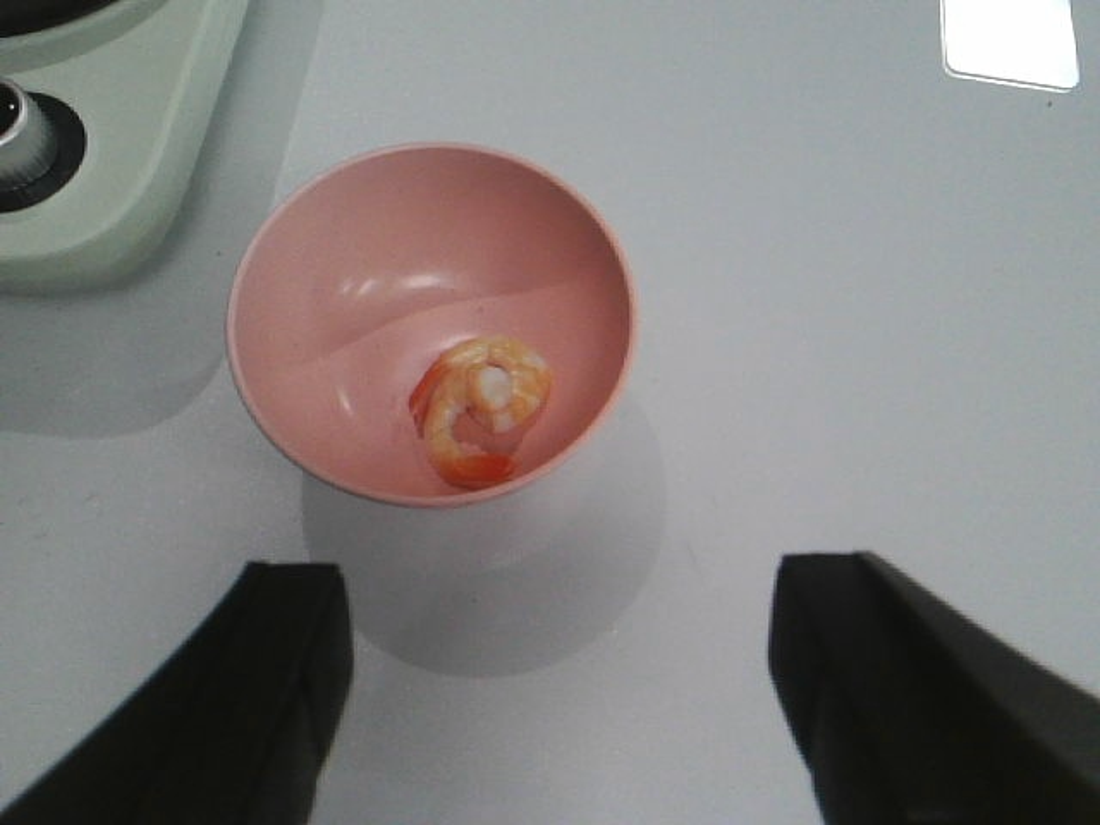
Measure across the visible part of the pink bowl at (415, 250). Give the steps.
Physical size ≈ 13.4 cm
Edge pixels: (227, 325), (633, 325)
Size in pixels = 633 - 227 = 406 px
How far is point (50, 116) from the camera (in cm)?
30.2
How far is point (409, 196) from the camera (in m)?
0.316
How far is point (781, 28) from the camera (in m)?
0.417
